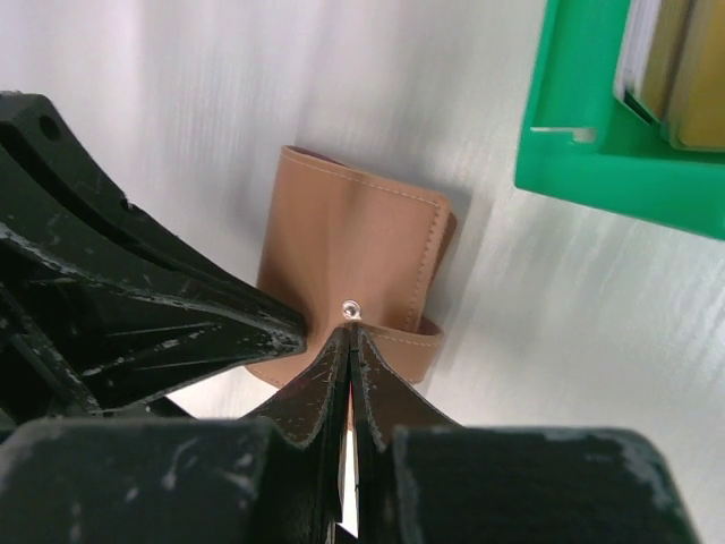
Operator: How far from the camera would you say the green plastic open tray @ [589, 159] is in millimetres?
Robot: Approx. 91 millimeters
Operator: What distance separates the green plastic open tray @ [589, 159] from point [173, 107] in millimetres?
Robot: Approx. 207 millimeters
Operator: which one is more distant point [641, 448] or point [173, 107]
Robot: Point [173, 107]
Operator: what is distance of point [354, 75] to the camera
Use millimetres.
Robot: Approx. 172 millimeters
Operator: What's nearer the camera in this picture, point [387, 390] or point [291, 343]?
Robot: Point [387, 390]
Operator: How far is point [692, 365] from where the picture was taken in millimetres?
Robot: Approx. 133 millimeters
